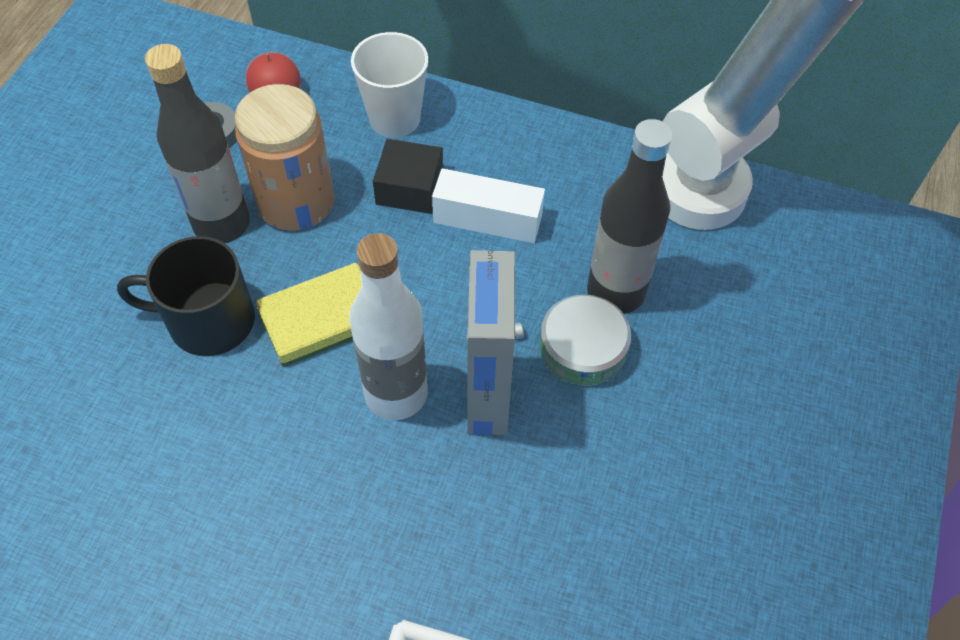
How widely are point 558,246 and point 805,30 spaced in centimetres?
33.5

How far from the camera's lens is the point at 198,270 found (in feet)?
3.175

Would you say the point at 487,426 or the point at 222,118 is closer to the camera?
the point at 487,426

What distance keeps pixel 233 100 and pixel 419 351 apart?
45.7 centimetres

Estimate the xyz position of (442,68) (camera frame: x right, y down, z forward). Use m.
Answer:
(-0.061, -0.410, 1.612)

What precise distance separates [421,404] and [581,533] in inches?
7.41

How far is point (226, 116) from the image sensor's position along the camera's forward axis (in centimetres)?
108.7

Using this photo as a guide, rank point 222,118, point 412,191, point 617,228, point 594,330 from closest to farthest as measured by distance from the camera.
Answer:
point 617,228, point 594,330, point 412,191, point 222,118

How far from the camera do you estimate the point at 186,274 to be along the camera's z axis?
96.4 cm

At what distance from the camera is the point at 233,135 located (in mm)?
1082

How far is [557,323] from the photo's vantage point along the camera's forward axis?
0.935 metres

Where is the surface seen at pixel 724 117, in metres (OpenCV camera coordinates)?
(0.226, -0.187, 0.915)

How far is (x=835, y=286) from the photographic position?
1.003 m

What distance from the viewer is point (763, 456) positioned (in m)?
0.905

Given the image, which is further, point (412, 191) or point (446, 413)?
point (412, 191)

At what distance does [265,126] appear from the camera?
92.3 centimetres

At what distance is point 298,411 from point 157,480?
138 millimetres
